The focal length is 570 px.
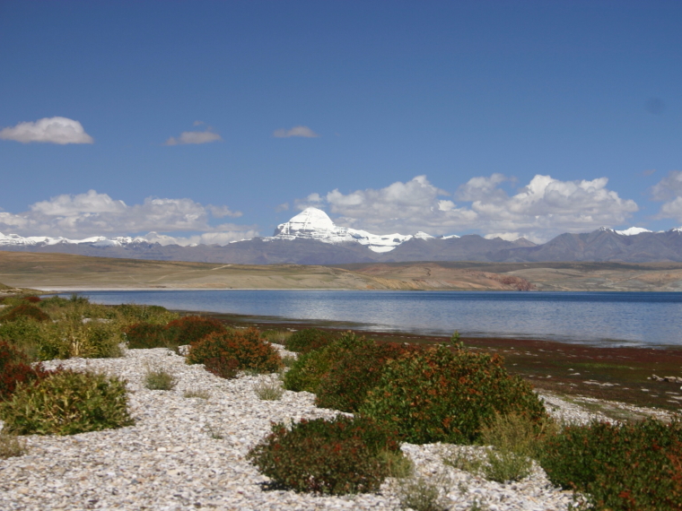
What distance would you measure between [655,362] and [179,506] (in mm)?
30432

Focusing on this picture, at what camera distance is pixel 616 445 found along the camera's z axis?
7.79 metres

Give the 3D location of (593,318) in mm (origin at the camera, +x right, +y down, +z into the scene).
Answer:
(30626, 7701, 68760)

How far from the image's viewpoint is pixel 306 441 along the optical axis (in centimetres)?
781

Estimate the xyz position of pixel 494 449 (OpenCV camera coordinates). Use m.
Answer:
(2.49, 3.17, 9.27)

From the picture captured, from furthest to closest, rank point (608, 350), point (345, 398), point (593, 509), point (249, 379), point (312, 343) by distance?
point (608, 350), point (312, 343), point (249, 379), point (345, 398), point (593, 509)

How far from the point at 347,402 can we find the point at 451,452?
354 centimetres

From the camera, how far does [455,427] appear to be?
1013cm

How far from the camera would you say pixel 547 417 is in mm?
10602

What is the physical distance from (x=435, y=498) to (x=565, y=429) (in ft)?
8.98

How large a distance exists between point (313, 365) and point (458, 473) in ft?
25.3

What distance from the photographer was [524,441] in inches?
361

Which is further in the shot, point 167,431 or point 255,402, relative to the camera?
point 255,402

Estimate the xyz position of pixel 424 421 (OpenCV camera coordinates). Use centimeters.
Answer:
(150, 301, 1029)

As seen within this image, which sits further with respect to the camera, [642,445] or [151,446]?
[151,446]

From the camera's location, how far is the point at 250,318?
58.5 m

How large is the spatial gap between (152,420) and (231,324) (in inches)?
1483

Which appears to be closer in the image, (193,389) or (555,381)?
(193,389)

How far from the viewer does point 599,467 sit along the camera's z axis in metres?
7.33

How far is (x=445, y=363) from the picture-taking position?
1085 cm

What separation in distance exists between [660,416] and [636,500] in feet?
41.8

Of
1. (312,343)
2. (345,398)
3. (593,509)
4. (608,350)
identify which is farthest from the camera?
(608,350)

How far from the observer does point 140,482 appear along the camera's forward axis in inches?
304
